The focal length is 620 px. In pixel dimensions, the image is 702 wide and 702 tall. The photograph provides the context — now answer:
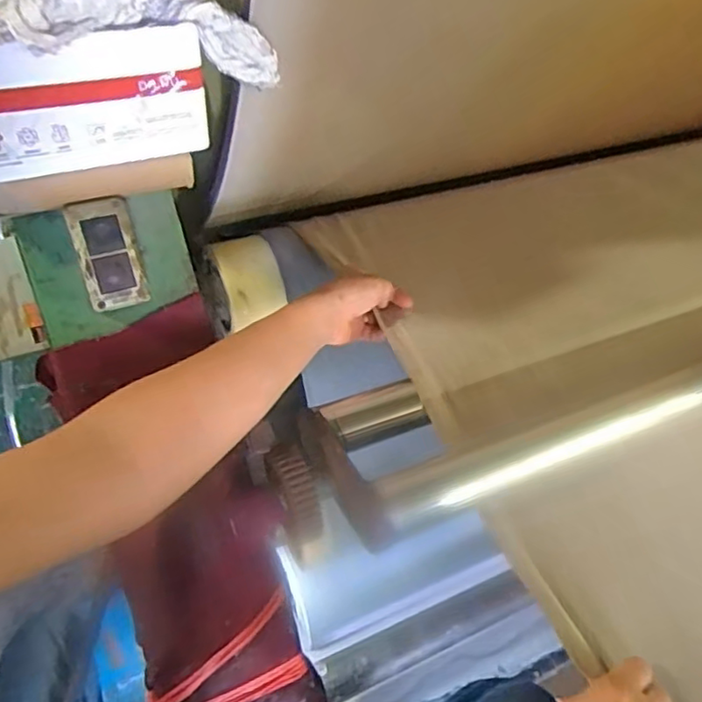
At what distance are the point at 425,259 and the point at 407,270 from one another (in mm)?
36

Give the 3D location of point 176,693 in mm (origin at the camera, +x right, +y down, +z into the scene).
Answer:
(-142, 278, 504)

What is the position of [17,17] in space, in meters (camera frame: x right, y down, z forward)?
(-0.174, -0.174, 0.324)

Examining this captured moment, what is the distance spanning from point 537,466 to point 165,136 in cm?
39.0

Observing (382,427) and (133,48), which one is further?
(382,427)

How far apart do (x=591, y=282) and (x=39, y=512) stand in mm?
625

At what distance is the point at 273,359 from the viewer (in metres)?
0.490

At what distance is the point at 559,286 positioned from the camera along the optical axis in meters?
0.719

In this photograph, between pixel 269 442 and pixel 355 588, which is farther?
pixel 355 588

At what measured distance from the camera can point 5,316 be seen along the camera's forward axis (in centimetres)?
47.0

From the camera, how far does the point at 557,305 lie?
0.692m

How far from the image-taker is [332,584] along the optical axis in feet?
3.076

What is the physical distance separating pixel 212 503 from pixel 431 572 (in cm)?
67.2

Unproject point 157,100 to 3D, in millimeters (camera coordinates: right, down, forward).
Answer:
(-125, -162, 401)

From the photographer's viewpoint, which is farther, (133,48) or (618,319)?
(618,319)

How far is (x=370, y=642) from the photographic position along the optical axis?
93.2 cm

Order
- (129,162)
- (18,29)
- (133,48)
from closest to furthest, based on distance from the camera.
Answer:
1. (18,29)
2. (133,48)
3. (129,162)

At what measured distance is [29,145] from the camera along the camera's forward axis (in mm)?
388

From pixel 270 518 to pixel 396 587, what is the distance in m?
0.603

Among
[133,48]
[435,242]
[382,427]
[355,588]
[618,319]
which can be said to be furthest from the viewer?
[355,588]

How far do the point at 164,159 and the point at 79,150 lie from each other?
0.200 feet

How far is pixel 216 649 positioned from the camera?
1.672 ft

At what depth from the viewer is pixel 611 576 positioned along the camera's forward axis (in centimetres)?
53.9
